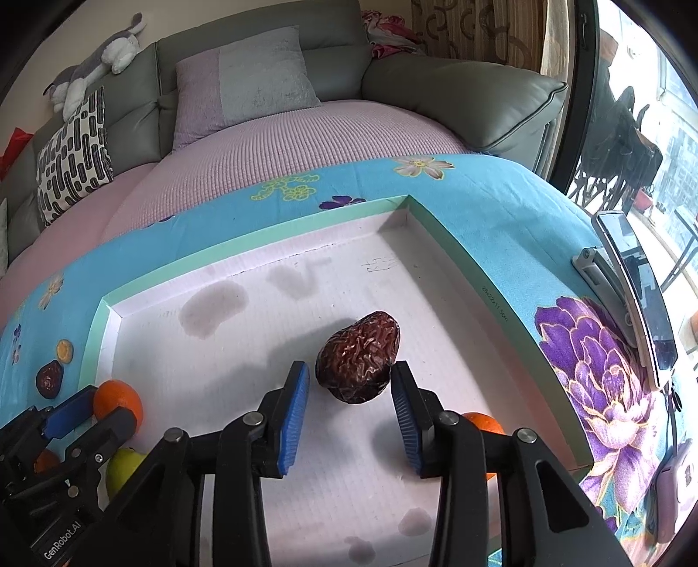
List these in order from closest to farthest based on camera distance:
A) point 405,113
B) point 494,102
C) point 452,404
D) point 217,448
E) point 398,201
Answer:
point 217,448 < point 452,404 < point 398,201 < point 494,102 < point 405,113

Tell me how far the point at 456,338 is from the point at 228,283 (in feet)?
0.56

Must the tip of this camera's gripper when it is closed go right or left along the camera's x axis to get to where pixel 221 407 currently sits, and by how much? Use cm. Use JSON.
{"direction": "left", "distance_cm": 7.6}

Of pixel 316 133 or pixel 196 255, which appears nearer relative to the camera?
pixel 196 255

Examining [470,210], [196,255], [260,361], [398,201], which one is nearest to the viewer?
[260,361]

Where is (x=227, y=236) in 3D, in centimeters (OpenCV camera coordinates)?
(-11.7, -6.2, 23.7)

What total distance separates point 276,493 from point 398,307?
13.3cm

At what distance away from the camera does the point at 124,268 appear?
0.754 feet

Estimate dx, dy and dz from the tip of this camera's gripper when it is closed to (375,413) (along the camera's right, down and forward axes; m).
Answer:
(0.014, 0.023, 0.002)

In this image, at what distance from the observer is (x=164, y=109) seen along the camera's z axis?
22.16 inches

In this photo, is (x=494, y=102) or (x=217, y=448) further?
(x=494, y=102)

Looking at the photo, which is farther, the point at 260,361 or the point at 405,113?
the point at 405,113

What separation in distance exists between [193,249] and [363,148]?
0.28 metres

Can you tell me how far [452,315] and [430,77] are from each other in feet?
1.98

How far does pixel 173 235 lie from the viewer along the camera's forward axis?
0.828ft

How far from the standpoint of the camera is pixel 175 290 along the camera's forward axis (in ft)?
0.62

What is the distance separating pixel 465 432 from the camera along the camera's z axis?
6.4cm

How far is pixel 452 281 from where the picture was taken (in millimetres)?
179

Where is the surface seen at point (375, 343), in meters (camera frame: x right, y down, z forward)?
(0.013, 0.021, 0.127)

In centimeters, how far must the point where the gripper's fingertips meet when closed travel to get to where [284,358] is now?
4.7

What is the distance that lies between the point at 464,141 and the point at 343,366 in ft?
1.56

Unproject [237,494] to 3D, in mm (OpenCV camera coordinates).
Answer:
(-25, 43, 44)

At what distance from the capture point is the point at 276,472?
0.06 meters

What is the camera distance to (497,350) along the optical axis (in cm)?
14.5

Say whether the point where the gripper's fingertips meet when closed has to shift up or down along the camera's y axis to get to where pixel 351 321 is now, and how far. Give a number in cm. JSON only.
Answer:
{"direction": "up", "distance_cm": 2.3}

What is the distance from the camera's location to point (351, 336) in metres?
0.13
